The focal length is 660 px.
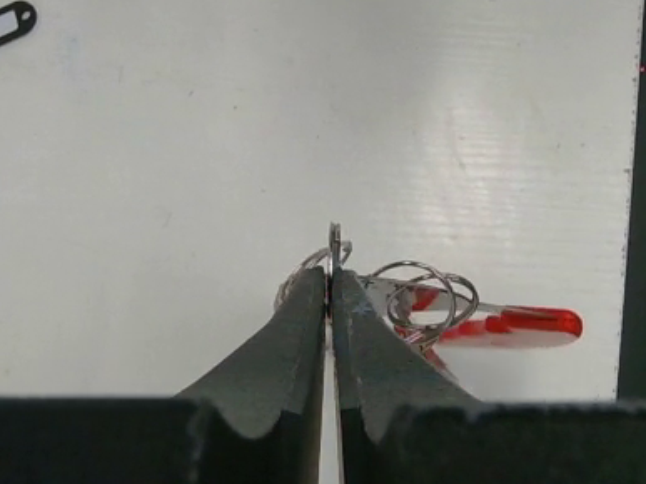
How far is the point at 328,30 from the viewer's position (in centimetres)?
33.7

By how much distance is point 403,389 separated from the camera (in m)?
0.083

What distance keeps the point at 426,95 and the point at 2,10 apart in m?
0.249

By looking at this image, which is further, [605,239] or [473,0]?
[473,0]

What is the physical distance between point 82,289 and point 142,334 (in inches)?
1.64

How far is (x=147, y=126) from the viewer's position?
13.78 inches

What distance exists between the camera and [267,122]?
0.338 meters

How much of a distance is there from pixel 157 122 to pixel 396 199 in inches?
5.30

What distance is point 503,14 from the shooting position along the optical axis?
1.053 ft

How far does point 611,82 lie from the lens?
0.308 meters

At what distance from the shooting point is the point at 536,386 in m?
0.302

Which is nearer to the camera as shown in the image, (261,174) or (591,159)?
(591,159)

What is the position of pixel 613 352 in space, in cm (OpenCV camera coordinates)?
(13.2, 5.0, 29.7)

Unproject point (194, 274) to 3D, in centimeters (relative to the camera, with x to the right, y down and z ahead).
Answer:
(-6.5, 1.6, 33.7)

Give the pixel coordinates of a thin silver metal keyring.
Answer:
(336, 242)

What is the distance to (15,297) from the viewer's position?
355 mm

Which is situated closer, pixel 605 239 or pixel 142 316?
pixel 605 239

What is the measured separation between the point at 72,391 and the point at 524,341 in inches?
8.98
